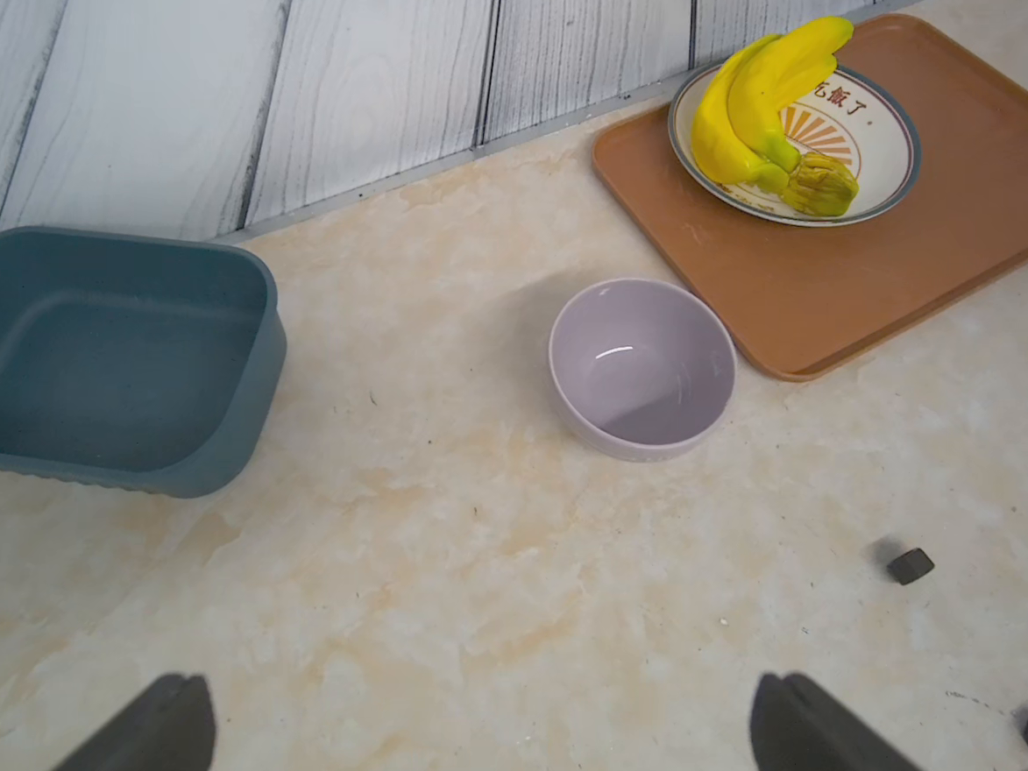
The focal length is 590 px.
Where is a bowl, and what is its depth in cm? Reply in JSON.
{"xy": [637, 363], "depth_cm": 39.8}
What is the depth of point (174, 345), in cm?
45.0
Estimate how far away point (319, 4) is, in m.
0.411
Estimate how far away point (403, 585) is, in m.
0.358
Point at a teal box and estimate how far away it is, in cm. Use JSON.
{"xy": [238, 428], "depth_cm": 37.0}
